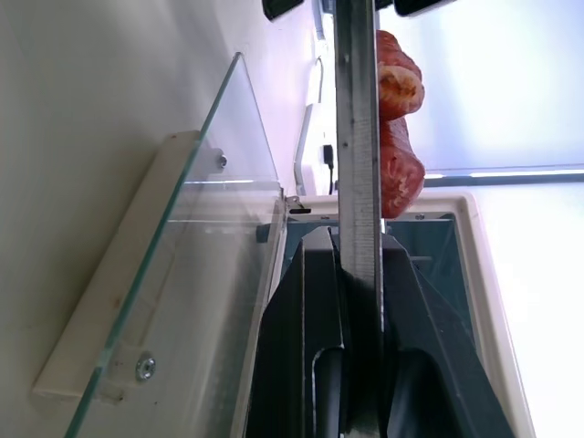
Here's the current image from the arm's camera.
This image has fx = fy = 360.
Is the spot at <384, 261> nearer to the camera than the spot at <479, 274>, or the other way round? spot at <384, 261>
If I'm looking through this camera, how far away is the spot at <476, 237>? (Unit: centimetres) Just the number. 25.9
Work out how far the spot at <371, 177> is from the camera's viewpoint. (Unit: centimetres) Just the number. 6.6
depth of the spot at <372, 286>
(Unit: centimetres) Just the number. 6.5
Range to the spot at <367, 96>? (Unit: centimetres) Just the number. 6.7
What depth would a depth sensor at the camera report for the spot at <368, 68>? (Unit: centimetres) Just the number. 6.6
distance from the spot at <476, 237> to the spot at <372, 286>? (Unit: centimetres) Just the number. 23.0
